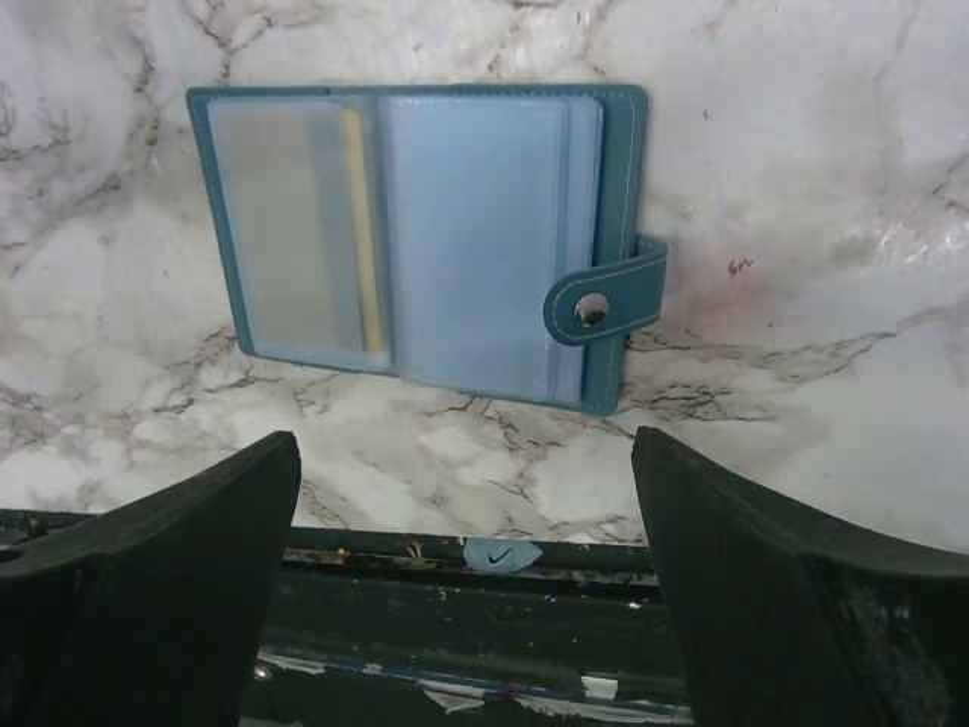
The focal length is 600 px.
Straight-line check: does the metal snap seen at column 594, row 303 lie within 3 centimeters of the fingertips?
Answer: no
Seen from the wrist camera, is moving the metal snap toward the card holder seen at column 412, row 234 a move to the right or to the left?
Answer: left
